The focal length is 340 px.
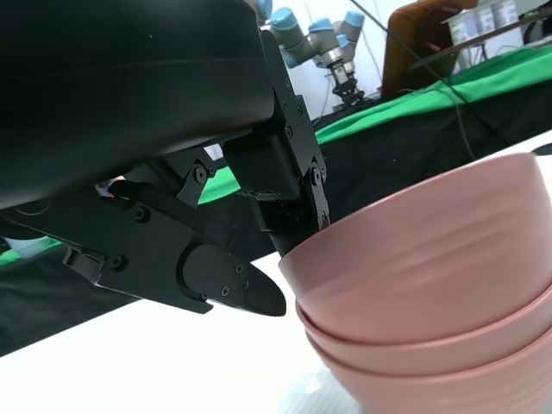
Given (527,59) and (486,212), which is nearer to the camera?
(486,212)

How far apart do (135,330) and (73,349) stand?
0.296ft

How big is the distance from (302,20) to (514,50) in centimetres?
134.2

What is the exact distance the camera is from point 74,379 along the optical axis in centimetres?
33.7

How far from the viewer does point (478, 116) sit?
753 mm

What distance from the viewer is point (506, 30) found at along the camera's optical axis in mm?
776

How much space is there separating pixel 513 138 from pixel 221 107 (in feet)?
2.903

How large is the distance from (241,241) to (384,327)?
648 mm

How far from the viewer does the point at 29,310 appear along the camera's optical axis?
688 mm

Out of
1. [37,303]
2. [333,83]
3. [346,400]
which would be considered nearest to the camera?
[346,400]

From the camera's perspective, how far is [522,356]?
10.4cm

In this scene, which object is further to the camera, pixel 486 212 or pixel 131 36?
pixel 486 212

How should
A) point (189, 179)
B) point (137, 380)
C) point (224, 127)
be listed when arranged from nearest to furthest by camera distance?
point (224, 127) → point (189, 179) → point (137, 380)

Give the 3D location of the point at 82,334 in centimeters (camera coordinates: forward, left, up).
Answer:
(45.0, 26.4, -16.9)

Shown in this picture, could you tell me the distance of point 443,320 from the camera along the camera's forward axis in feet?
0.325

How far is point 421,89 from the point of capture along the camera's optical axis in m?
1.041

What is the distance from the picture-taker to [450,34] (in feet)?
2.927

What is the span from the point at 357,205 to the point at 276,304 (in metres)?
0.677

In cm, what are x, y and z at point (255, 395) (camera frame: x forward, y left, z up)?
(22.0, 1.6, -12.2)

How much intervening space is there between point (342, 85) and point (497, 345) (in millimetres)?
1217

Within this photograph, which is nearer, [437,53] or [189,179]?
[189,179]

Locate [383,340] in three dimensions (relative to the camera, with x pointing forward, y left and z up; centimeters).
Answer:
(11.0, -3.3, -4.3)

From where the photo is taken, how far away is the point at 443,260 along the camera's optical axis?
93 mm
